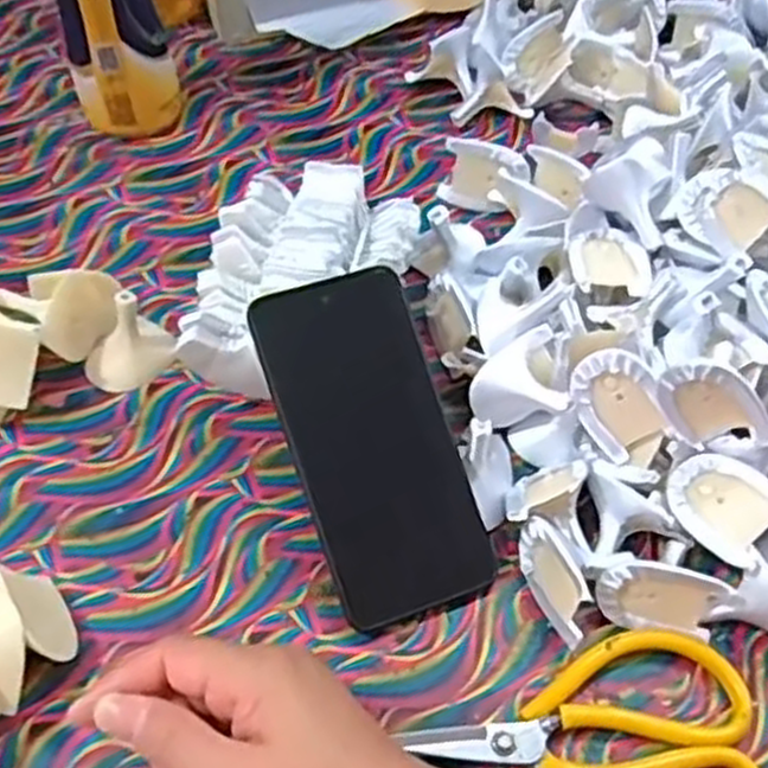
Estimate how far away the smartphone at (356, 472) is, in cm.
43.8
